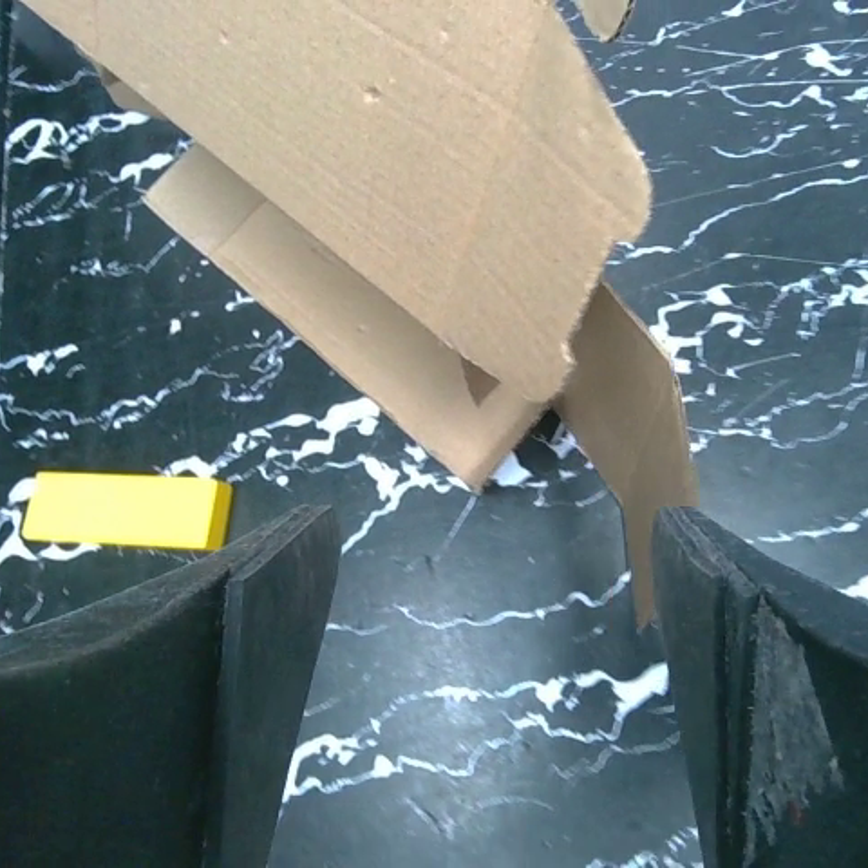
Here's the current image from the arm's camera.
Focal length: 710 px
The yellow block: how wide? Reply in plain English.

Around 1.1 in across.

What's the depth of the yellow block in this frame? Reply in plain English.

Close to 11.8 in.

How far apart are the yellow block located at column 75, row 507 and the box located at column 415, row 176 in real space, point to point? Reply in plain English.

8.9 in or so.

